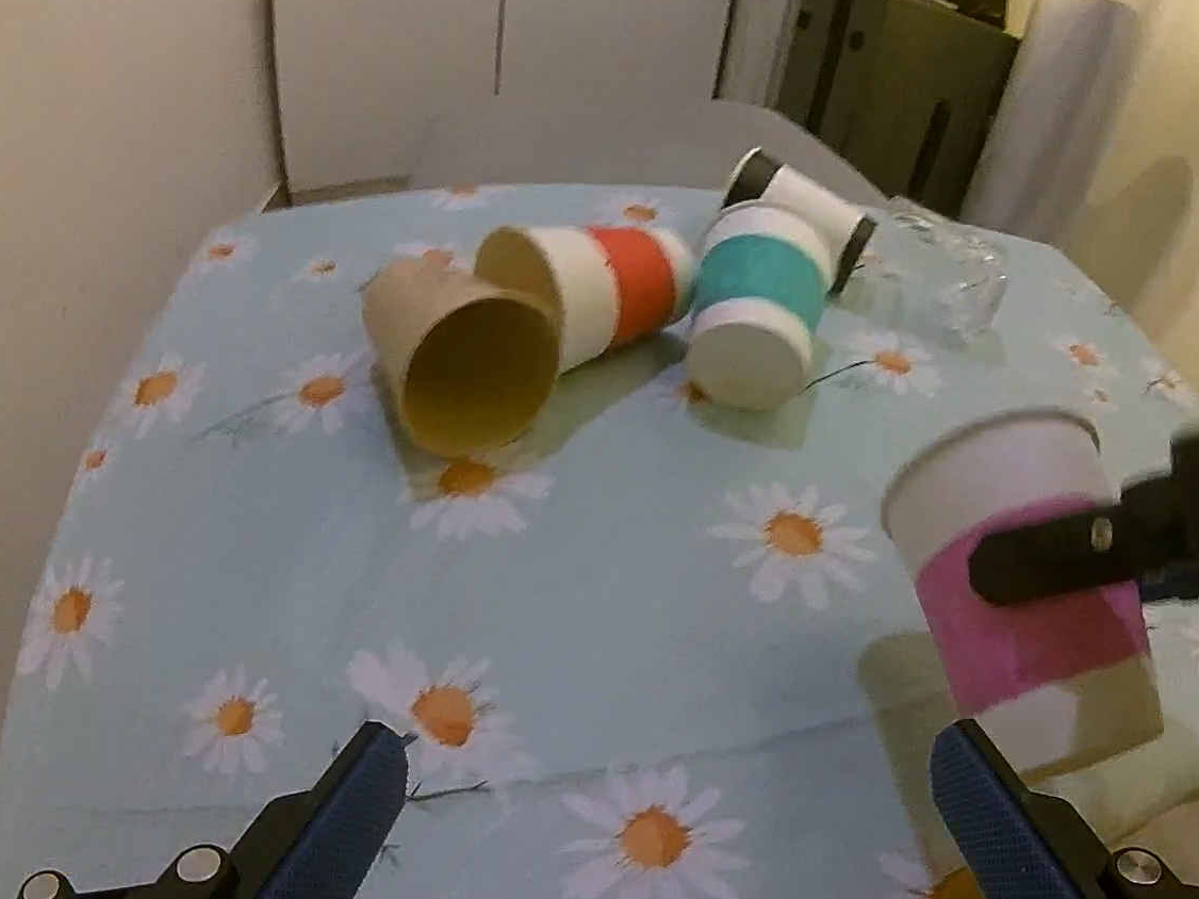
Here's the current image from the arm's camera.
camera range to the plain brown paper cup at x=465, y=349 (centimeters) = 25.5
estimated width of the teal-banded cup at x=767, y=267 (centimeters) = 5.8
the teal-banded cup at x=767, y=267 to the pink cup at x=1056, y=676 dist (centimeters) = 21.8
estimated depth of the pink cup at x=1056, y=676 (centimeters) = 13.4
